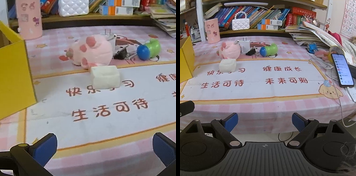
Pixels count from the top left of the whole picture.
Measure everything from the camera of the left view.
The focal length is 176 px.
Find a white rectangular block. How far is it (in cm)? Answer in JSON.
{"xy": [105, 76], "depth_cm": 32.8}
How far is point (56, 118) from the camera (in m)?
0.271
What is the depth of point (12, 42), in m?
0.270
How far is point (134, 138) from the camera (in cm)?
24.7
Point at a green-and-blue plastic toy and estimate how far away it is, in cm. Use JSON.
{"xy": [149, 48], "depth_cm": 42.9}
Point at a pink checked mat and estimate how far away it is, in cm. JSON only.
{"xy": [128, 126], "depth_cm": 26.6}
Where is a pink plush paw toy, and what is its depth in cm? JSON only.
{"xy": [93, 50], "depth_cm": 35.7}
